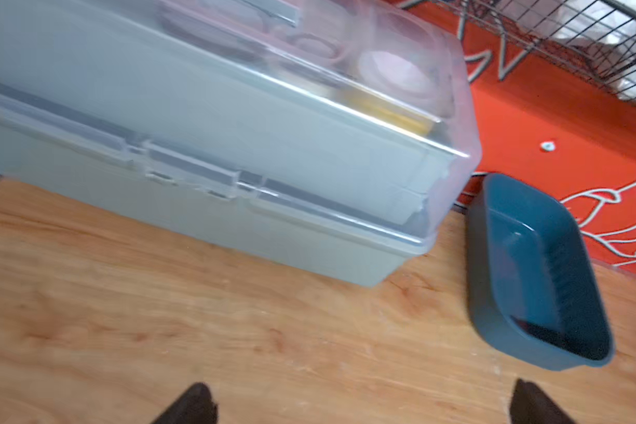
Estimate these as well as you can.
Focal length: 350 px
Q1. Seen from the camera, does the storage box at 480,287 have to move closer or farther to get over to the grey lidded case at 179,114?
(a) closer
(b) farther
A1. (a)

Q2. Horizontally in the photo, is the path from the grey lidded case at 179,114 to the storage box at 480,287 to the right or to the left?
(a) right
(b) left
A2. (a)

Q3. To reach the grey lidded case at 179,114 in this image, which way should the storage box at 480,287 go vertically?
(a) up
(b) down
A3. (a)

